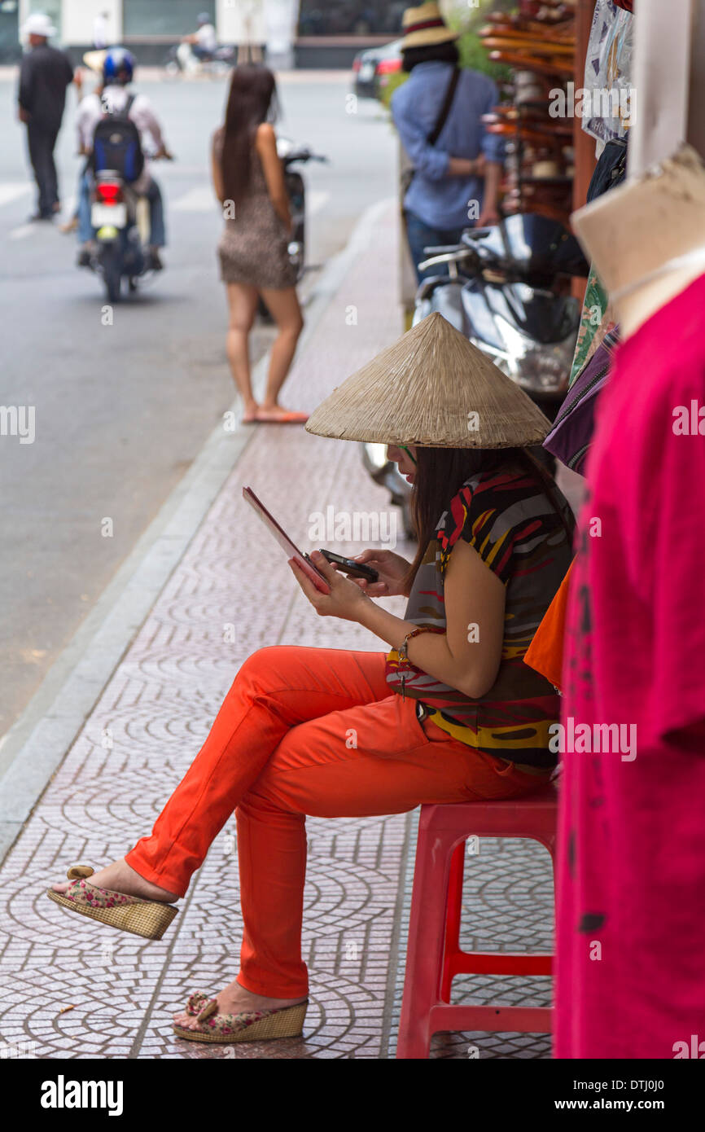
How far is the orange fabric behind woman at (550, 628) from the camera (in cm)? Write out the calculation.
Edge pixels: (573, 562), (559, 691)
Physical size ≈ 21.4 cm
Size in pixels = √((573 - 559)² + (691 - 562)²) = 130 px
Focal length ≈ 1480 px
Depth = focal length × physical size / size in pixels = 1480 × 21.4 / 130 = 243.6 cm
